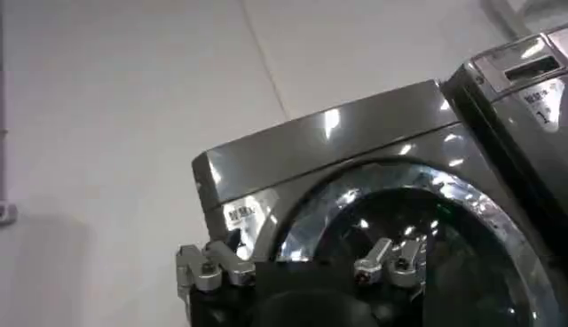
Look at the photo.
Input: Distance of the spot at pixel (130, 296) from the lens? In m, please. Return JSON.
Output: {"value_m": 1.25}
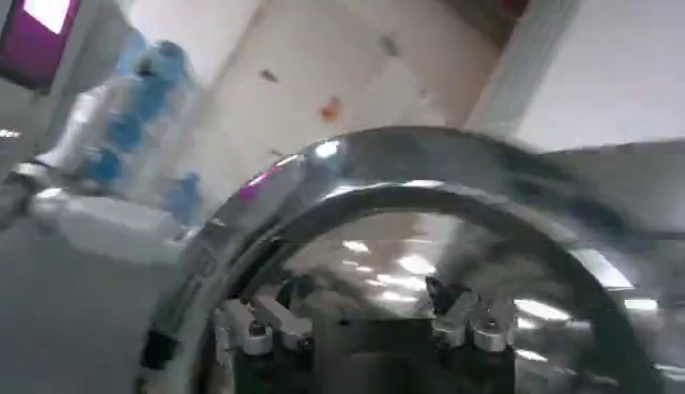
Input: Distance of the spot at pixel (304, 139) from the lens? In m, please. Return JSON.
Output: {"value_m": 3.10}
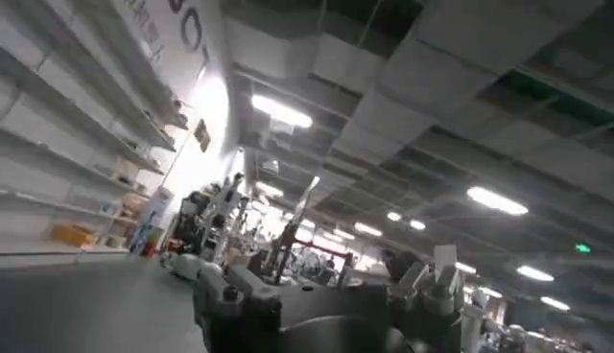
Input: Distance of the spot at pixel (230, 190) from the lens? In m, please. Return JSON.
Output: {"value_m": 4.70}
